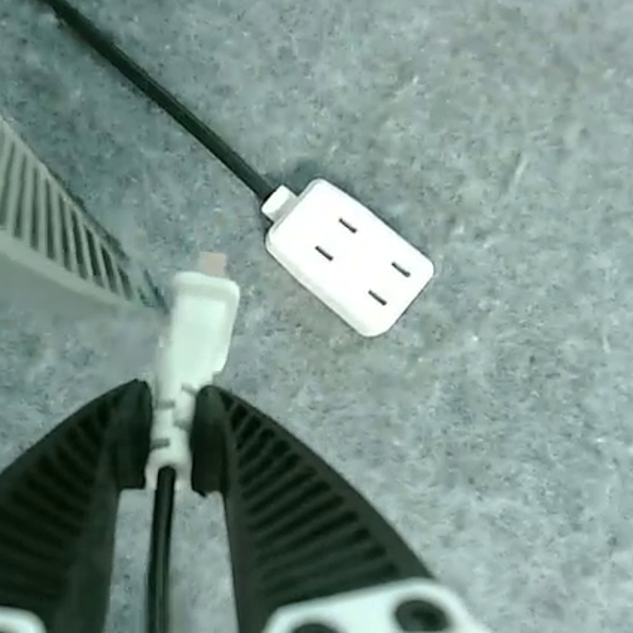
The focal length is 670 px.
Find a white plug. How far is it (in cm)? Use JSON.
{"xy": [329, 242], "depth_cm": 21.6}
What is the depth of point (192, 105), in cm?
23.3
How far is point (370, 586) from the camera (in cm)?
8.2
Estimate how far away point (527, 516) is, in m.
0.223
